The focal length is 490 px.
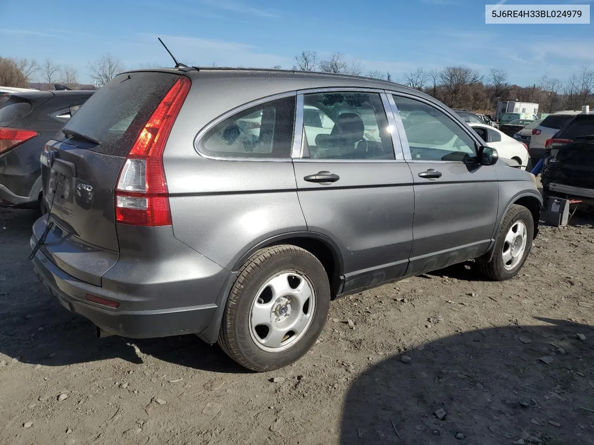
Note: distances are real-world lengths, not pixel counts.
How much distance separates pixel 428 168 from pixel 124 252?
2336 millimetres

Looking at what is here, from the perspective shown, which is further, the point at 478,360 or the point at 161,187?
the point at 478,360

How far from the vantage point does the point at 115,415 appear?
262 centimetres

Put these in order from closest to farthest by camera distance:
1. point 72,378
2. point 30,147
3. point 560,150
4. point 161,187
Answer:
1. point 161,187
2. point 72,378
3. point 30,147
4. point 560,150

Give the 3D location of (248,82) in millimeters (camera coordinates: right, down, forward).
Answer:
(-291, -831, 2887)

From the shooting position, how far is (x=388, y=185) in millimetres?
3428

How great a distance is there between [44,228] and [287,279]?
1607mm

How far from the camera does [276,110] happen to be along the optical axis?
9.77 ft

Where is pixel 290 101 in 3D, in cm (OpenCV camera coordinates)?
(-4, -76, 305)

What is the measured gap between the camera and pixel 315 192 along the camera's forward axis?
3006 millimetres

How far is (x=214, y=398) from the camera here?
9.20ft

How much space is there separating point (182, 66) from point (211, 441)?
2156 millimetres

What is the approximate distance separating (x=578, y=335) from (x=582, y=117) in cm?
530

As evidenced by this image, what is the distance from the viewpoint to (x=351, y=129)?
11.3ft

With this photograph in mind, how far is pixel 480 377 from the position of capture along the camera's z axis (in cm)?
310

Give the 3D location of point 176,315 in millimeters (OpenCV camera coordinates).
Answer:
(-638, 494, 2566)

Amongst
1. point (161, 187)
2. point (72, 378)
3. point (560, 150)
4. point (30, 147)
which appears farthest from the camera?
point (560, 150)

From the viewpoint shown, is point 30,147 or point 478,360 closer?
point 478,360

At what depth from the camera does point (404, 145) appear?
12.0ft

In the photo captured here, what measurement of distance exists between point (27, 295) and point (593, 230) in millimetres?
7272

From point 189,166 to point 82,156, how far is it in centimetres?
66

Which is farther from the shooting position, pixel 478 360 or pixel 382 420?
pixel 478 360

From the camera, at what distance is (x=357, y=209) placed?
10.6 ft
